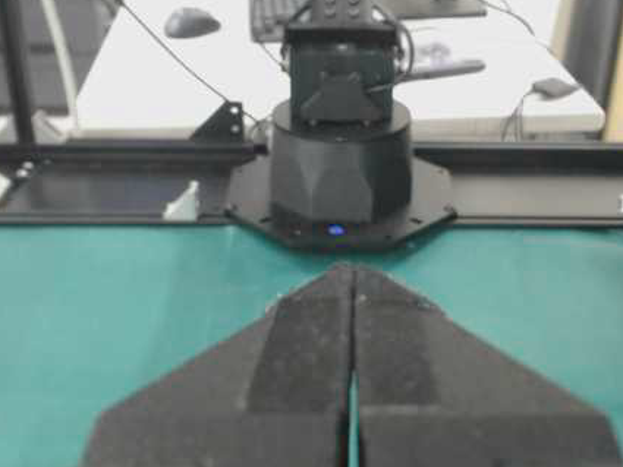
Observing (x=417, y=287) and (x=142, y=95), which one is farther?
(x=142, y=95)

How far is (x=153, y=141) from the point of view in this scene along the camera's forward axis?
964mm

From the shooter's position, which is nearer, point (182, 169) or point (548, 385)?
point (548, 385)

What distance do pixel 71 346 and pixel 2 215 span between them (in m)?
0.217

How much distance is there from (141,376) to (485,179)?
0.433 meters

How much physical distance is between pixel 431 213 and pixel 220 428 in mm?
730

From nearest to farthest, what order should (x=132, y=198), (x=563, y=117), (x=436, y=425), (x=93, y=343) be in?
1. (x=436, y=425)
2. (x=93, y=343)
3. (x=132, y=198)
4. (x=563, y=117)

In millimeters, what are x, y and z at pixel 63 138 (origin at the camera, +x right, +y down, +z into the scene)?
(-256, -98, 1002)

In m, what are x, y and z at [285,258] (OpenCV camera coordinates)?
(-0.021, 0.020, 0.775)

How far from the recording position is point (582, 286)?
0.745 metres

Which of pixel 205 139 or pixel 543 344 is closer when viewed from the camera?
pixel 543 344

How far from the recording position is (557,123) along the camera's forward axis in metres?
1.166

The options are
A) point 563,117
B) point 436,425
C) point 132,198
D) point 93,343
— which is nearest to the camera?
point 436,425

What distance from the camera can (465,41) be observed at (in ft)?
4.602

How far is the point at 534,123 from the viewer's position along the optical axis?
1.163m

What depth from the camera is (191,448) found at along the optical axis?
8.7 centimetres

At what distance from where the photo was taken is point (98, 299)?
72.0cm

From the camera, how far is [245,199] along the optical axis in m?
0.838

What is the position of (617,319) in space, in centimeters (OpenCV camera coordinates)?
(22.9, 6.4, 70.1)

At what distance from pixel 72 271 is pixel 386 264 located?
0.249 metres

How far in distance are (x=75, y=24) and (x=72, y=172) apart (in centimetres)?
237.3

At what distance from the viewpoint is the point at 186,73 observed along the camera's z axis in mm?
1255

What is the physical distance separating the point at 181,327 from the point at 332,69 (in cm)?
22.8
